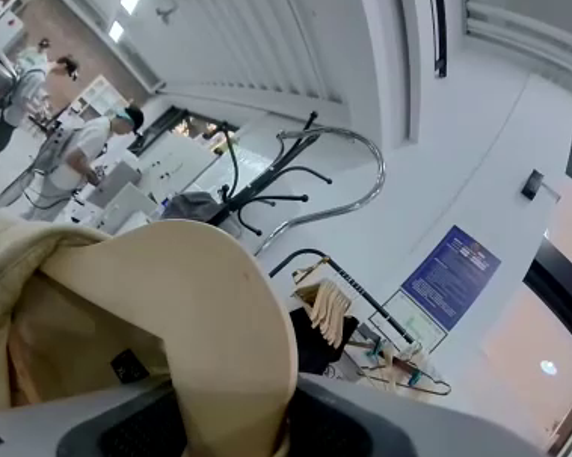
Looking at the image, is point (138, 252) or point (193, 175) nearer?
point (138, 252)

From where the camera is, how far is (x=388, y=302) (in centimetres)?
101.5

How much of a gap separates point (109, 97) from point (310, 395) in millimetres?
6304

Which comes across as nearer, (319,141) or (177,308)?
(177,308)

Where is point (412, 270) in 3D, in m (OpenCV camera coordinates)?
(0.621, 0.189, 1.064)

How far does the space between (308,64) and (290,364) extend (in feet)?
6.873

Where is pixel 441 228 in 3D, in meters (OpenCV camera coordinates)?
(0.819, -0.018, 1.136)

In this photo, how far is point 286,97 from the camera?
2156 millimetres

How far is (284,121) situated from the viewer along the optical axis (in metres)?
2.115

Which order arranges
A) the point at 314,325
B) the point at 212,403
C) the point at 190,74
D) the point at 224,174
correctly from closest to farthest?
the point at 212,403 < the point at 314,325 < the point at 224,174 < the point at 190,74

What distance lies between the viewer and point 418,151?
1.464 metres

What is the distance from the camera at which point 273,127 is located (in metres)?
2.125

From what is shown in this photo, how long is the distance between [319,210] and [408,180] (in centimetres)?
57.8

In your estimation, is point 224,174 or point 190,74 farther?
point 190,74

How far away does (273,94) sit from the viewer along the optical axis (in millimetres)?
2277

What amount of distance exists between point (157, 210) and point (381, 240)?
4.005ft

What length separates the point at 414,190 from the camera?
1.311 meters

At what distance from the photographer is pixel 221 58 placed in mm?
2383

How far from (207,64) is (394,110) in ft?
8.666

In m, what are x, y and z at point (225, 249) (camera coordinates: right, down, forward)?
(-0.024, 0.008, 0.089)

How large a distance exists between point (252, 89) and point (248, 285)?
2.965m

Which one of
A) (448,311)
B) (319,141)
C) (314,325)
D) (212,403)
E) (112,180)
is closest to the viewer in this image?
(212,403)

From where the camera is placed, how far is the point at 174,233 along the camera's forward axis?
3.57 inches
